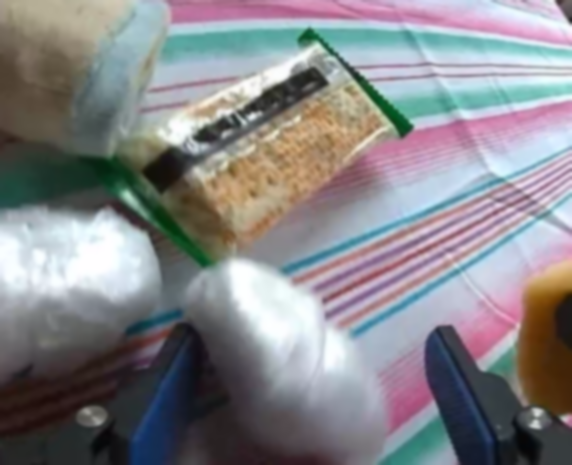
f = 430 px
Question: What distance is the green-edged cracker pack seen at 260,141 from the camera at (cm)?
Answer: 13.5 cm.

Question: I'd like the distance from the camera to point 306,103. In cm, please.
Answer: 14.8 cm.

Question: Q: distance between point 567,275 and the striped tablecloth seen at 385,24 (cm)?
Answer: 17.2 cm.

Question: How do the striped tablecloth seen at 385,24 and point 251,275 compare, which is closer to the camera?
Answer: Point 251,275.

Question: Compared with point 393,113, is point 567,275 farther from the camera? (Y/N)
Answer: N.

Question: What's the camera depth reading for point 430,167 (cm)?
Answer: 19.7 cm.

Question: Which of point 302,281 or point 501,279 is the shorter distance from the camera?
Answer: Point 302,281.

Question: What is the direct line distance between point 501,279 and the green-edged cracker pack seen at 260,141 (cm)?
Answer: 14.1 cm.

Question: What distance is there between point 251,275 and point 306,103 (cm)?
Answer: 7.3 cm.

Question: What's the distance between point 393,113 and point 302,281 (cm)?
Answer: 8.0 cm.

